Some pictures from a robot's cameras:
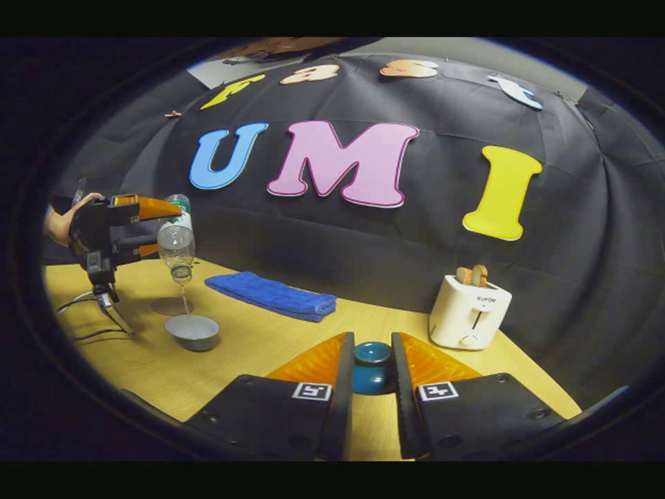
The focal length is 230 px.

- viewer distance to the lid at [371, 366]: 0.108 m
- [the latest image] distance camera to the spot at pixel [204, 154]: 0.723 m
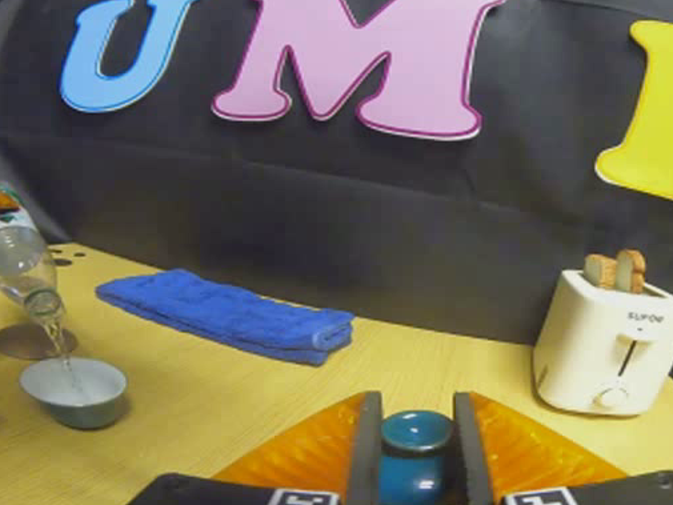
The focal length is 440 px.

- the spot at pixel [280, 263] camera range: 0.636 m
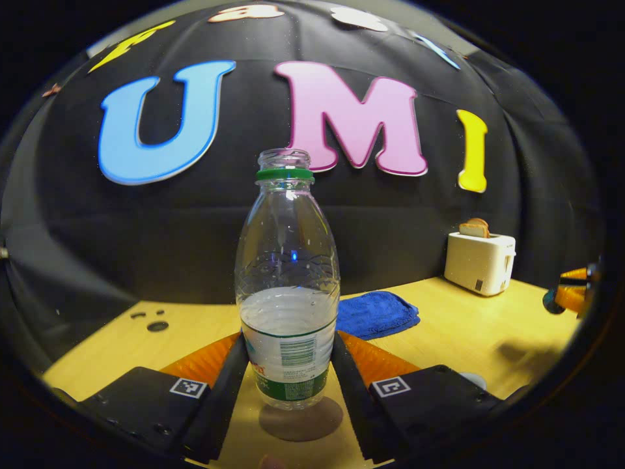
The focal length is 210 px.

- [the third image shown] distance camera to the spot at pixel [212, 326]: 0.334 m
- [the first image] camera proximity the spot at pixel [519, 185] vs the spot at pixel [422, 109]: the spot at pixel [519, 185]
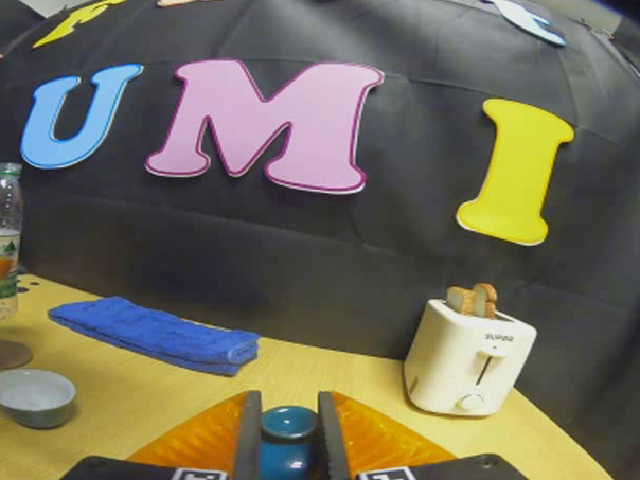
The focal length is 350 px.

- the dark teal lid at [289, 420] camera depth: 0.113 m
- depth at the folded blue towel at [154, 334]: 0.455 m
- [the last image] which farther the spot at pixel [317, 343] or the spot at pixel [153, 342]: the spot at pixel [317, 343]
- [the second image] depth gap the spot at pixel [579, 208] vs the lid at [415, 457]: 0.347 m
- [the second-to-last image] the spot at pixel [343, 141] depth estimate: 0.353 m
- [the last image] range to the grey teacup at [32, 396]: 0.188 m
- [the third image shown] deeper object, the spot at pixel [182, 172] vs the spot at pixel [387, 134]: the spot at pixel [387, 134]
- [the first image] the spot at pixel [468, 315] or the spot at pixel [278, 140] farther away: the spot at pixel [278, 140]
